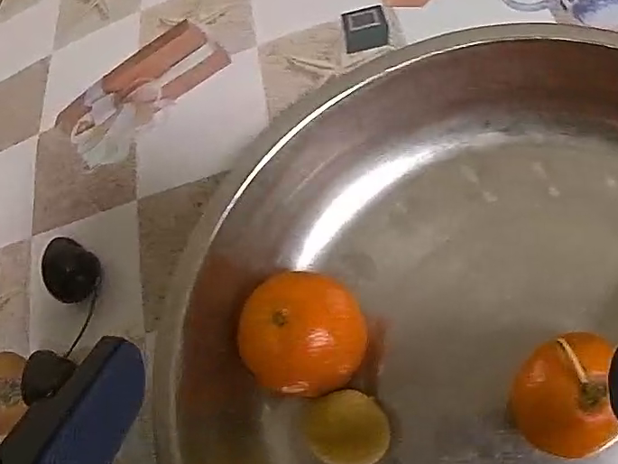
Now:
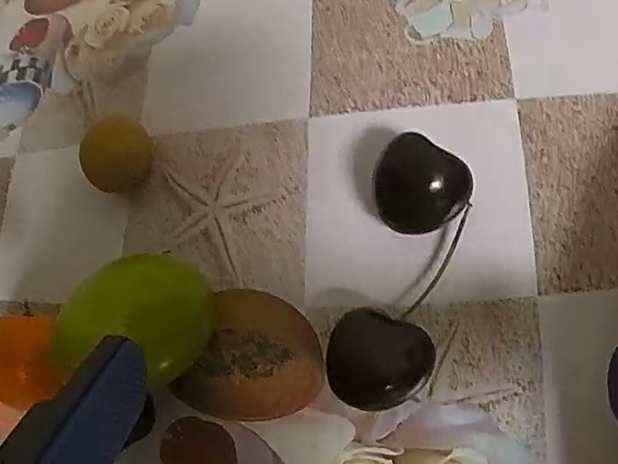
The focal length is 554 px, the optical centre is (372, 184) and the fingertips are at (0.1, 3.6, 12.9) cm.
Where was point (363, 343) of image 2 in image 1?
[32, 371]
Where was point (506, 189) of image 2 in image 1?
[128, 263]
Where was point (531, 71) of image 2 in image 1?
[148, 177]
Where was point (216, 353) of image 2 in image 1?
out of view
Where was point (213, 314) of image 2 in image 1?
out of view
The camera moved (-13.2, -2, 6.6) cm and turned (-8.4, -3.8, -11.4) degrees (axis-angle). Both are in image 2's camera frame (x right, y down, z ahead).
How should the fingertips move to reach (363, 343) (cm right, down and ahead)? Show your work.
Same point in image 1: (32, 371)
Lens distortion: too large to triangulate
Depth: about 13.5 cm
Right of the camera = (x - centre x) * depth / focal length = (363 - 372) * 13.5 / 554 = -0.2 cm
Down from the camera = (y - centre y) * depth / focal length = (343 - 184) * 13.5 / 554 = 3.9 cm
From the fingertips = (right, down, depth) - fingertips = (-0.2, 3.9, 13.5) - (0.1, 3.6, 12.9) = (-0.3, 0.3, 0.6) cm
Is that point where the fingertips would close? yes
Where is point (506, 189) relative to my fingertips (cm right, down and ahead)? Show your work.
Same point in image 1: (128, 263)
Lens distortion: too large to triangulate
Depth: about 16.1 cm
Right of the camera = (x - centre x) * depth / focal length = (506 - 372) * 16.1 / 554 = 3.9 cm
Down from the camera = (y - centre y) * depth / focal length = (189 - 184) * 16.1 / 554 = 0.1 cm
From the fingertips = (right, down, depth) - fingertips = (3.9, 0.1, 16.1) - (0.1, 3.6, 12.9) = (3.8, -3.5, 3.2) cm
Is that point where the fingertips would close? no
